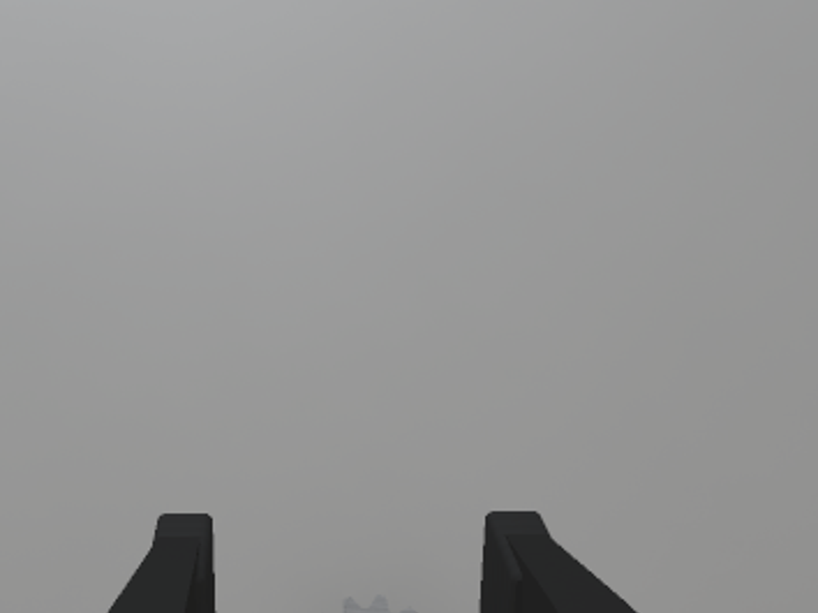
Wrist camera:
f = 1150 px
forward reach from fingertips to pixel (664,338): 13.5 cm
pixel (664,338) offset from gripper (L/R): 8.8 cm right
